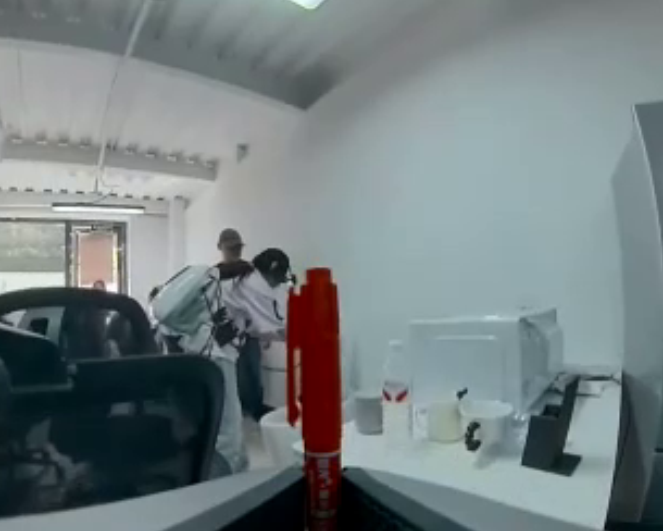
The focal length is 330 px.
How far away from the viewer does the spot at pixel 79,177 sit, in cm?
351.6 centimetres
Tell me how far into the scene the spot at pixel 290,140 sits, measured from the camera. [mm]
2626 millimetres
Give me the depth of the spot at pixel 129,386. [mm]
388 millimetres
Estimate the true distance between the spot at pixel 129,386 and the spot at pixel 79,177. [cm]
443.5 centimetres
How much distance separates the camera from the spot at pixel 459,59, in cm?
151.8 centimetres
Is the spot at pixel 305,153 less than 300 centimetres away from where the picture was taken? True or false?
true
